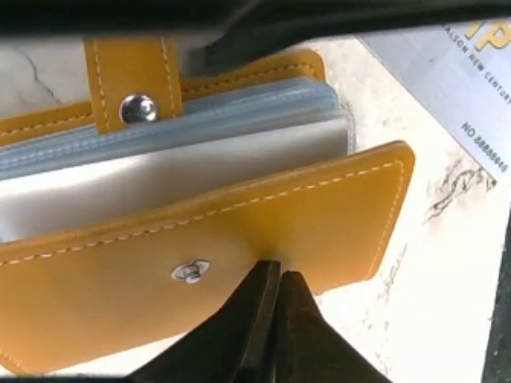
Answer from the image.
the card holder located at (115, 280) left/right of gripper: left
